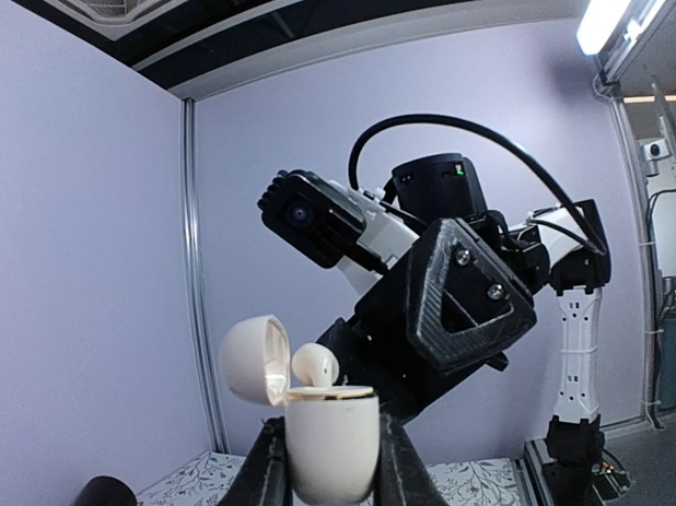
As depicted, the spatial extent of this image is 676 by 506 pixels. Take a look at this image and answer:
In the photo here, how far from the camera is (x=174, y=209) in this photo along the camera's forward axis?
0.859m

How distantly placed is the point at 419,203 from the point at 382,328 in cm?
9.8

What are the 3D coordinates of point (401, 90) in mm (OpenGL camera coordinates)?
(141, 356, -757)

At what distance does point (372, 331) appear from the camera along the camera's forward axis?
0.678ft

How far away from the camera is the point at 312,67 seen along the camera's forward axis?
82.4cm

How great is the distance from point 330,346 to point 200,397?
31.38 inches

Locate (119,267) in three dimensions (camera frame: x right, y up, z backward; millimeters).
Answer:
(-441, -31, -667)

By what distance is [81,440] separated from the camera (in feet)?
1.611

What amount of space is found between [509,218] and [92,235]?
0.812m

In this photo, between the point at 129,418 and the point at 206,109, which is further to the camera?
the point at 206,109

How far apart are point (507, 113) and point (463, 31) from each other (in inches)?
8.91

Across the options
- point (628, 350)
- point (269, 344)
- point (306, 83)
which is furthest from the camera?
point (306, 83)

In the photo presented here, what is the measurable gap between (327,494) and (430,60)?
2.792 ft

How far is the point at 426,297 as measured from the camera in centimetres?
12.3

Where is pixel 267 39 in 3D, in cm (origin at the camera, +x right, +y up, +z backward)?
(-39.8, 121.1, -185.8)

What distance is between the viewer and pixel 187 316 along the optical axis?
85.7cm

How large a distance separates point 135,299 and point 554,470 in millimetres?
864

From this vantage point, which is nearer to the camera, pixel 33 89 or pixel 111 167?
pixel 33 89

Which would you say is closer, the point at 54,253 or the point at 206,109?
the point at 54,253

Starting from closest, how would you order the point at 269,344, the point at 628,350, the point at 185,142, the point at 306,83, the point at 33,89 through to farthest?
1. the point at 269,344
2. the point at 33,89
3. the point at 628,350
4. the point at 306,83
5. the point at 185,142

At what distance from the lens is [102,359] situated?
0.586 meters

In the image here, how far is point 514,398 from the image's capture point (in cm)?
66.6

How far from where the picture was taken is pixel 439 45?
0.733 meters
